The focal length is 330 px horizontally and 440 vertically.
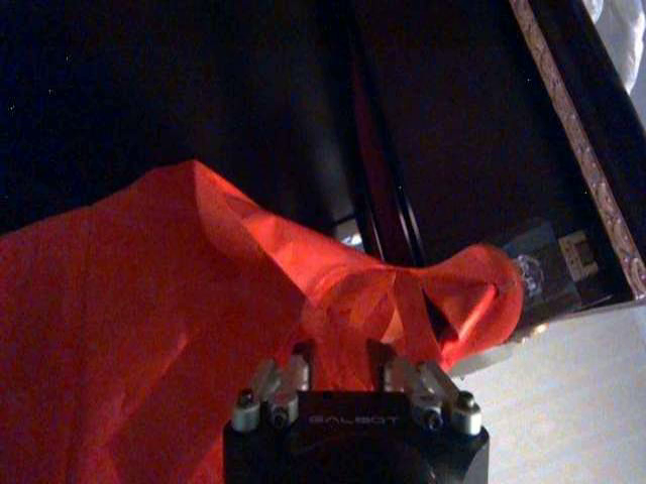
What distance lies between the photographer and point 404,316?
22.9 cm

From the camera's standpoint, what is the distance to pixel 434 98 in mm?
302

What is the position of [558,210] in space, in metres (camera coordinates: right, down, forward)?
(0.189, -0.022, 0.268)

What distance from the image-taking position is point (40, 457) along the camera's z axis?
22.1 cm

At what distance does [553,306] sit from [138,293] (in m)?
0.320

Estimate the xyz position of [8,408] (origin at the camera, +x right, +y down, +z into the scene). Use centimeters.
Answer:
(-22.8, 8.8, 23.4)

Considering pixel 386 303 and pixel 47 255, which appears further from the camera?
pixel 47 255

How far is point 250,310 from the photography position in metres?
0.241

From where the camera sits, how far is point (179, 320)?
0.245 m

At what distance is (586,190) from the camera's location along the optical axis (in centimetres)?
25.8

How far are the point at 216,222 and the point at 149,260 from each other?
0.075 meters

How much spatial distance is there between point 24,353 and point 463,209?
356 millimetres

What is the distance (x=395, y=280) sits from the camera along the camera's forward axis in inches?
9.42

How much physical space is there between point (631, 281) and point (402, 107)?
202mm

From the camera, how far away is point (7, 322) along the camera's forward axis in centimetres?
25.5

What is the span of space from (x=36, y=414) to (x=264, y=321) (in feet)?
0.550

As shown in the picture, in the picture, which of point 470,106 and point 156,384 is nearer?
point 156,384

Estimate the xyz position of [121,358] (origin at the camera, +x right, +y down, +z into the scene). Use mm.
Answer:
(-148, 61, 235)

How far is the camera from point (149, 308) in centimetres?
24.7

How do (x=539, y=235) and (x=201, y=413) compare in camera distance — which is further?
(x=539, y=235)

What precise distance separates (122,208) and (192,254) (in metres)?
0.079
